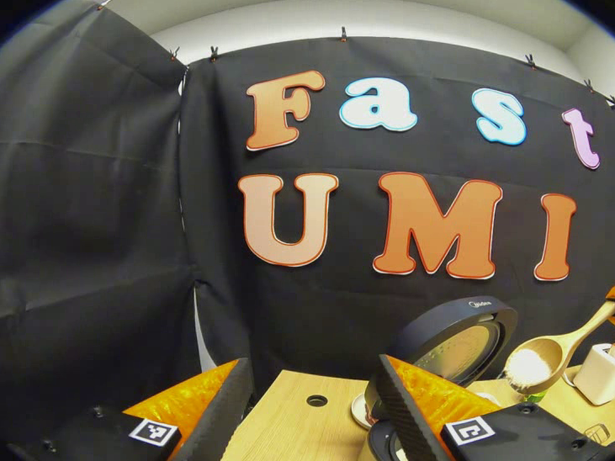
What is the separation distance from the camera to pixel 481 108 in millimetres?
629

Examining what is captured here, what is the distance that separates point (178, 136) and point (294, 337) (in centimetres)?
96.9

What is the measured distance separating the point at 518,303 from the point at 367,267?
0.509 m

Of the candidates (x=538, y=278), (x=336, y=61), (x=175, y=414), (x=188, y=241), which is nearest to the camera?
(x=175, y=414)

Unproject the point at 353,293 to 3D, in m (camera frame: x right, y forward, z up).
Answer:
(0.140, 0.782, -0.214)

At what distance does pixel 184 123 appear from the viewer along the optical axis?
3.002 feet

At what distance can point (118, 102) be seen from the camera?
597 millimetres

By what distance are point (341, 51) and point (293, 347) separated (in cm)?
122.6

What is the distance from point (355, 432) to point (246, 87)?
1278mm

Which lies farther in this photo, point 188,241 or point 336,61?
point 188,241

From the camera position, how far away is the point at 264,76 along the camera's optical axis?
2.779 ft

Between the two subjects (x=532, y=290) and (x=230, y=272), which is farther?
(x=230, y=272)

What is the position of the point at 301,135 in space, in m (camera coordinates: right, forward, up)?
(-0.019, 0.810, 0.347)

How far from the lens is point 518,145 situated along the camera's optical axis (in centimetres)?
59.4

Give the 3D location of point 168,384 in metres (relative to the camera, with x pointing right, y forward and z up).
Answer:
(-0.503, 0.721, -0.613)

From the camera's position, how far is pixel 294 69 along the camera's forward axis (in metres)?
0.813

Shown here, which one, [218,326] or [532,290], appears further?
[218,326]

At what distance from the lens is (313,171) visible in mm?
801

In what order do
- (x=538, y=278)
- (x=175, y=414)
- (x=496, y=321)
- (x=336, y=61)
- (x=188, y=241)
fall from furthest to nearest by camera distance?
(x=188, y=241) → (x=336, y=61) → (x=538, y=278) → (x=496, y=321) → (x=175, y=414)

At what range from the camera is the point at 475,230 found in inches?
25.57

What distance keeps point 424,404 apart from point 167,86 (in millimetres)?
1221

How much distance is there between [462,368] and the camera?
1.149 ft

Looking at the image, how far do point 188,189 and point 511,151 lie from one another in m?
1.096
